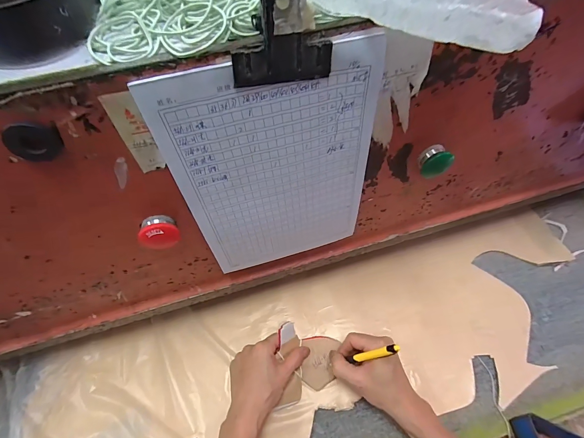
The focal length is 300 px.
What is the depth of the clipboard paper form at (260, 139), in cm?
31.2
